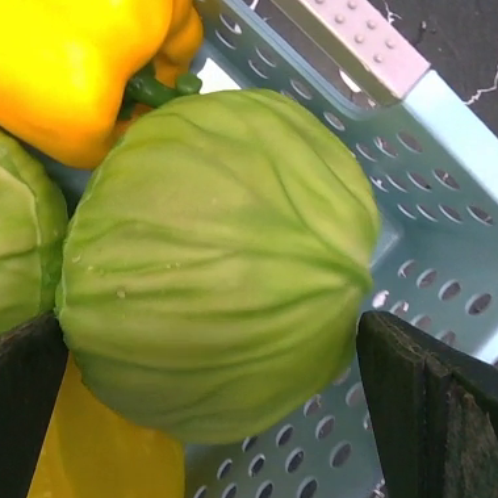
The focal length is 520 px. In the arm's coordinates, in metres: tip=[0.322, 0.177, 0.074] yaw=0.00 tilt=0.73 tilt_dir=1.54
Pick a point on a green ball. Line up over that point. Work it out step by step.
Green ball: at (216, 284)
Where the gripper would land: (213, 320)
Gap right in the picture ~ 0.001 m
Gap up in the picture ~ 0.017 m
Picture right, in the arm's axes = (cos(yaw), sin(yaw)) = (cos(0.00), sin(0.00)) = (1.000, 0.000)
Picture up, in the arm's axes = (-sin(yaw), cos(yaw)) = (0.000, 1.000)
Move = gap right * picture right + gap up * picture up = 0.001 * (1.000, 0.000) + 0.017 * (0.000, 1.000) = (0.001, 0.017) m
Target = tip + move = (0.322, 0.177) + (0.001, 0.017) = (0.323, 0.194) m
Distance to move = sqrt(0.001**2 + 0.017**2) = 0.017 m
Lined up before the move (within 0.02 m)? 0.017 < 0.02, so yes
